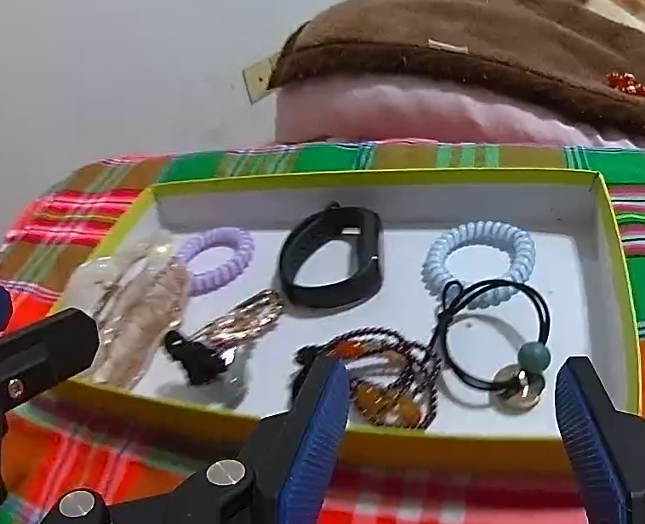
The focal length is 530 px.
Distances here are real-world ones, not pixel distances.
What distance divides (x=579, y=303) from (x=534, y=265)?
30 millimetres

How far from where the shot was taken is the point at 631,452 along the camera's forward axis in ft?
0.238

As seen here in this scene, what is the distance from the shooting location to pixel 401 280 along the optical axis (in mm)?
258

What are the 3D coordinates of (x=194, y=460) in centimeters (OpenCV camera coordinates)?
(-5.8, 8.4, 21.1)

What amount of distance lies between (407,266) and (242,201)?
114mm

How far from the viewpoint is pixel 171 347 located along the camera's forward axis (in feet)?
0.736

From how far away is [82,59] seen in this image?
0.918 meters

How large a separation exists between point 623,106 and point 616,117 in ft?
0.048

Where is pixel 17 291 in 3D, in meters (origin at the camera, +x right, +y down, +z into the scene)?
(-0.230, 0.023, 0.342)

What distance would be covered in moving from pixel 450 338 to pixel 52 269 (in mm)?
291

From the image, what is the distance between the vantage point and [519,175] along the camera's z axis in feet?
0.826

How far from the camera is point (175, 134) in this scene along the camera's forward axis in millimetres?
1142

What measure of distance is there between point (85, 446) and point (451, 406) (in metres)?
0.177

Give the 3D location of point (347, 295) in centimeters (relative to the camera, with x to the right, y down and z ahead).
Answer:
(1.2, 1.6, 24.7)

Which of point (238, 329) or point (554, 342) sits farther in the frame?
point (238, 329)

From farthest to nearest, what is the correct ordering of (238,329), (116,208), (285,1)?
(285,1) > (116,208) > (238,329)

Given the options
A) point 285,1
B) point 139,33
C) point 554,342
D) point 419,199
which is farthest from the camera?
point 285,1

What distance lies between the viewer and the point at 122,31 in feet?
3.139

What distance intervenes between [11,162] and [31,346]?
93.9 cm

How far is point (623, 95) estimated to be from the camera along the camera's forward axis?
39.3 centimetres

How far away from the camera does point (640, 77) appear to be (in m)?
0.435

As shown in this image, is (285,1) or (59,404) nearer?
(59,404)
